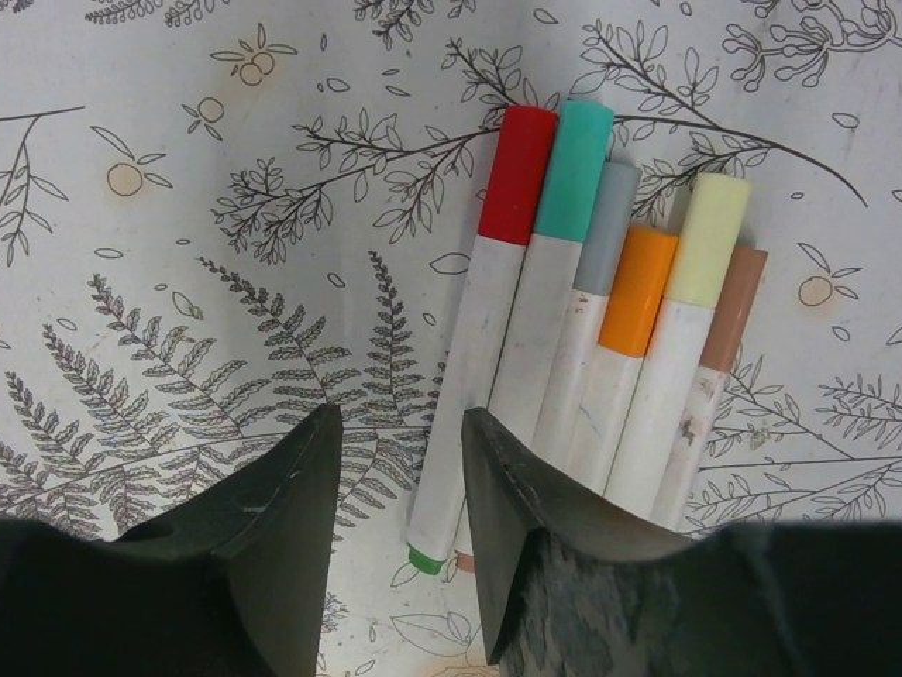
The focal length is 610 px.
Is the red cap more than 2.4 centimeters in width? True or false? false
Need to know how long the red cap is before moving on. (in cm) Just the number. 3.0
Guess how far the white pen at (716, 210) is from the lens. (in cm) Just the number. 14.0
